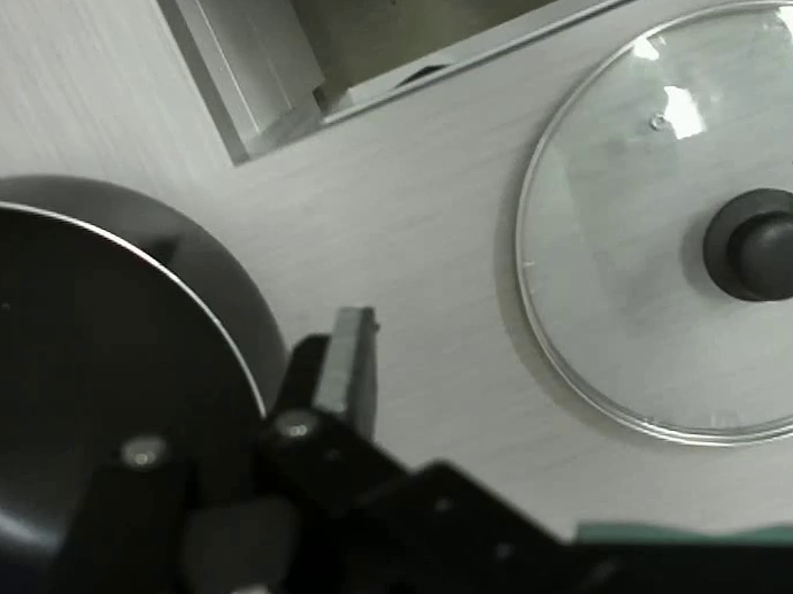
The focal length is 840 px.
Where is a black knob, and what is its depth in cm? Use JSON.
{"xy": [761, 240], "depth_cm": 43.5}
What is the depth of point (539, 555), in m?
0.09
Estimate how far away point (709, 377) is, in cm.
49.5
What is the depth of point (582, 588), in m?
0.08
